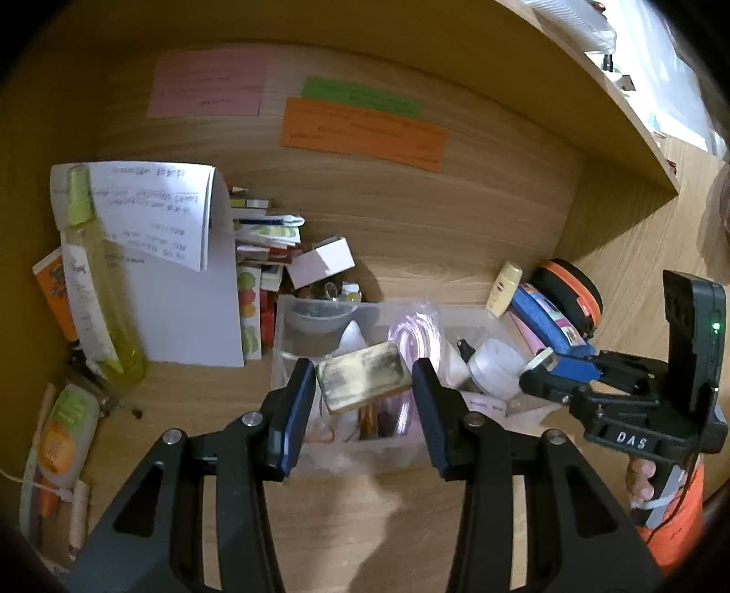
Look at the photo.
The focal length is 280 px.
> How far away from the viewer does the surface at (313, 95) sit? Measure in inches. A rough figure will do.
10 inches.
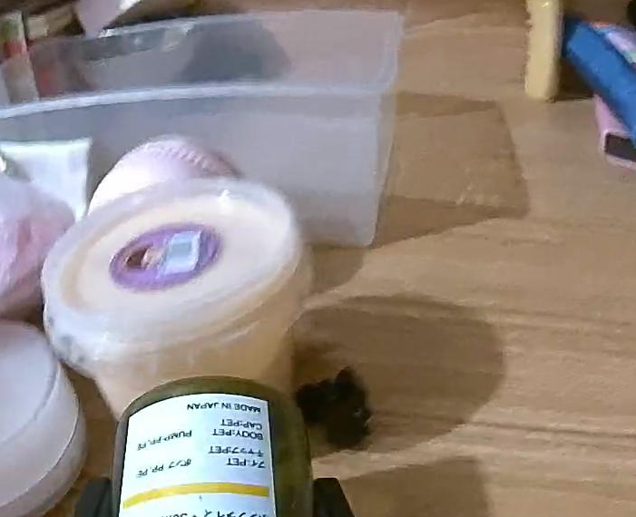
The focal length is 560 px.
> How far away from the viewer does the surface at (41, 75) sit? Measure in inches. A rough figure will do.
14 inches.
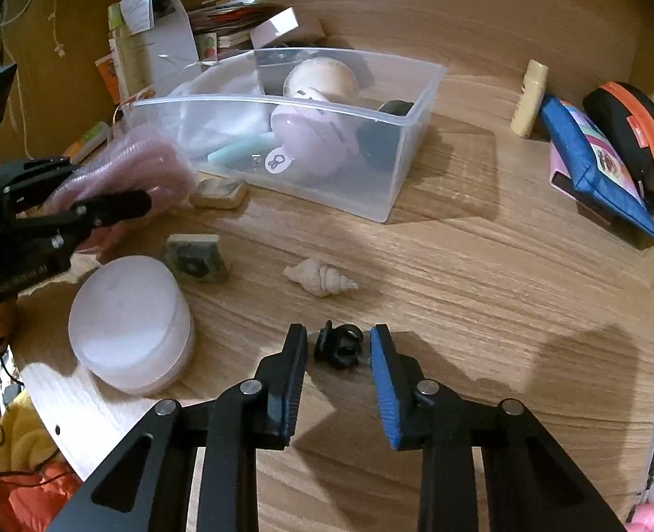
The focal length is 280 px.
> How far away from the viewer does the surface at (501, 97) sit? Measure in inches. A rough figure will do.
11 inches.
